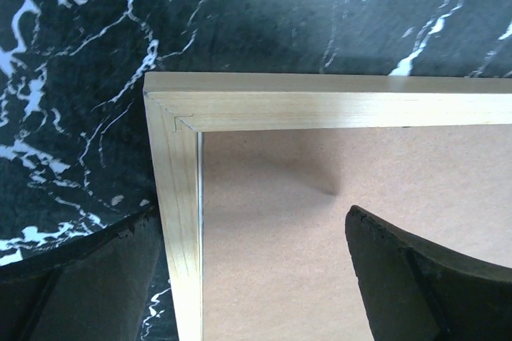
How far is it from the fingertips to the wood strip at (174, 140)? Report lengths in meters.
0.053
